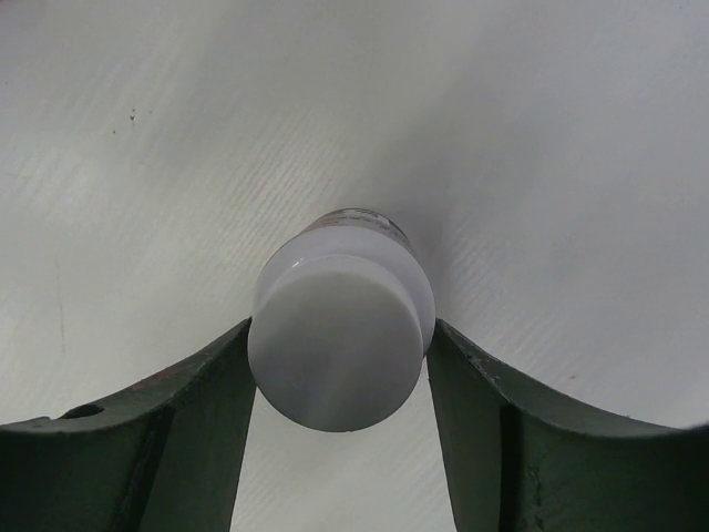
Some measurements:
Let me know the depth of the spot at pixel (300,275).
1) 164 mm
2) 94 mm
-> 2)
What's the z-distance of the spot at pixel (629,176) from the camera?
1) 165 mm
2) 79 mm
-> 1)
How far back from the lens is the spot at pixel (668,226)?
1) 288 mm
2) 168 mm
-> 2)
